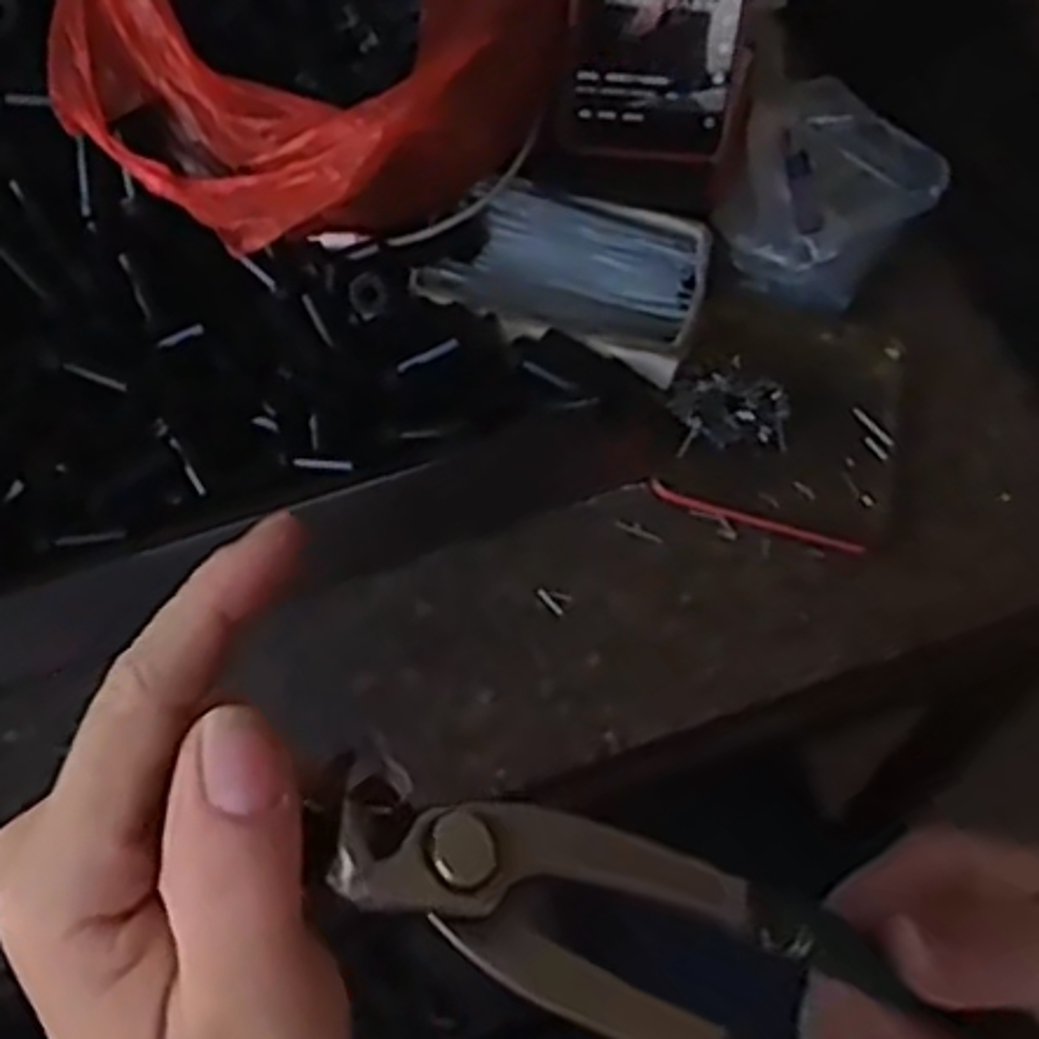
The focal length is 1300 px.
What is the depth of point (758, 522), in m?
0.550
